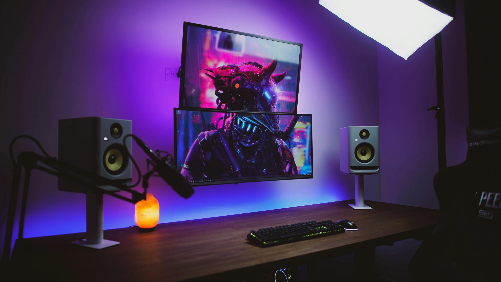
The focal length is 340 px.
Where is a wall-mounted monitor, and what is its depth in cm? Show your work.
Pixel: (242, 146)
Endpoints: (175, 144), (312, 147)
Apparent size = √((312 - 175)² + (147 - 144)²) = 137 px
Real size ≈ 69.5 cm
Distance = focal length · real size / apparent size = 340 · 69.5 / 137 = 172.5 cm
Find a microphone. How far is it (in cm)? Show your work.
Pixel: (167, 172)
Endpoints: (132, 135), (190, 196)
Apparent size = √((190 - 132)² + (196 - 135)²) = 84 px
Real size ≈ 28.9 cm
Distance = focal length · real size / apparent size = 340 · 28.9 / 84 = 117.0 cm
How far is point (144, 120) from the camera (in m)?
1.766
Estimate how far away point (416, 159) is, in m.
2.417
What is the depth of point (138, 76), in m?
1.761
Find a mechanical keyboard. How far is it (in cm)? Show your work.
Pixel: (294, 232)
Endpoints: (247, 238), (342, 226)
Apparent size = √((342 - 247)² + (238 - 226)²) = 96 px
Real size ≈ 38.9 cm
Distance = focal length · real size / apparent size = 340 · 38.9 / 96 = 137.8 cm
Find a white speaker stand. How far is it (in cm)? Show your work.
Pixel: (94, 223)
Endpoints: (93, 192), (96, 248)
Apparent size = √((96 - 93)² + (248 - 192)²) = 56 px
Real size ≈ 21.7 cm
Distance = focal length · real size / apparent size = 340 · 21.7 / 56 = 131.8 cm
